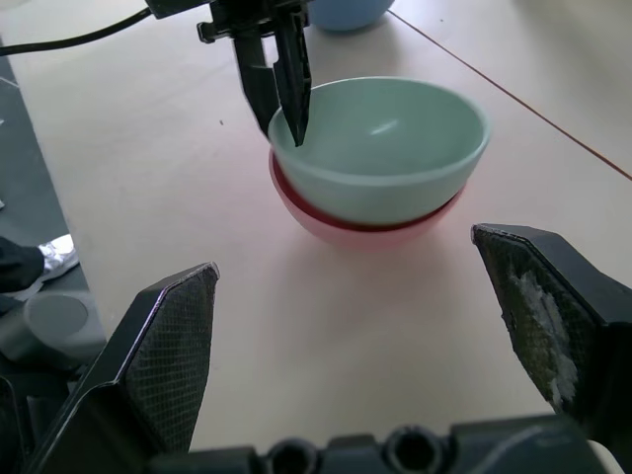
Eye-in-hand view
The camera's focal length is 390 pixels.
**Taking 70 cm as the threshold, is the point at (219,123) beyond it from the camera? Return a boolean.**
false

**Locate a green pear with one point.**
No green pear in view, so I can't say.

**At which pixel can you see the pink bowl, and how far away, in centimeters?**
(326,218), 22.4 cm

